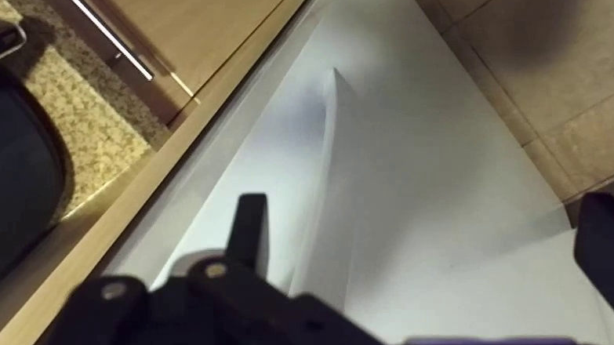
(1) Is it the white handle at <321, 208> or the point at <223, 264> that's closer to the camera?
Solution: the point at <223, 264>
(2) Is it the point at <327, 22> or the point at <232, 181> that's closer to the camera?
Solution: the point at <232, 181>
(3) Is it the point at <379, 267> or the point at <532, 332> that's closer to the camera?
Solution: the point at <379, 267>
